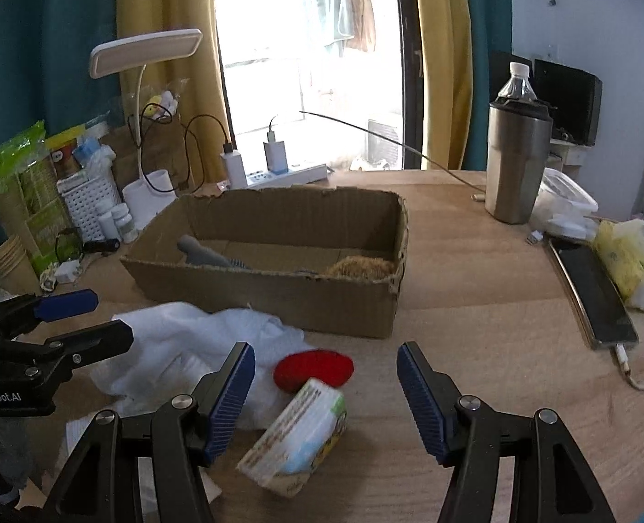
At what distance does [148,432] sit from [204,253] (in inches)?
6.99

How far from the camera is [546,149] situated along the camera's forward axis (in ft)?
0.815

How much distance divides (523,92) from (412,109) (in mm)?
901

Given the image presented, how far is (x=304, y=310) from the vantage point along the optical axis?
203mm

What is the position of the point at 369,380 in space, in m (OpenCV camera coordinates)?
(0.033, 0.084, 0.185)

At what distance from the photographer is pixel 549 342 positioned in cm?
17.7

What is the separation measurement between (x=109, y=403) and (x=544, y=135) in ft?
1.736

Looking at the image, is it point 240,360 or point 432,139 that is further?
point 432,139

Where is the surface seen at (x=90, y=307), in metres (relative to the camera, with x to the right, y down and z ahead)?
(-0.191, 0.036, 0.174)

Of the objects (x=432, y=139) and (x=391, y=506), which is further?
(x=432, y=139)

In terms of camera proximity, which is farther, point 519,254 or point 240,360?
point 519,254

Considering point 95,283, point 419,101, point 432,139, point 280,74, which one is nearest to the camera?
point 95,283

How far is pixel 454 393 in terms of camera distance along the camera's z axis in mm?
78

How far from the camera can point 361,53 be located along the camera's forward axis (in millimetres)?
1291

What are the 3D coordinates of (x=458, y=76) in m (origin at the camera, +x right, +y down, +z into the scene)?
(0.473, -0.655, 0.758)

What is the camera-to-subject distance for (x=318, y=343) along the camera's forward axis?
8.51 inches

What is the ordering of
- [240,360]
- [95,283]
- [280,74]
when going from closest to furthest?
[240,360] < [95,283] < [280,74]

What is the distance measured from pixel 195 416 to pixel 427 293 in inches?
8.77

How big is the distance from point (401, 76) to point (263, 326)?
4.041 ft

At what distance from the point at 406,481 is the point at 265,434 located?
0.293ft

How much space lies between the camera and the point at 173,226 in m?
0.308

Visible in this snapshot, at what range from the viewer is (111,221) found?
36.7cm

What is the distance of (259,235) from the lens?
325 millimetres
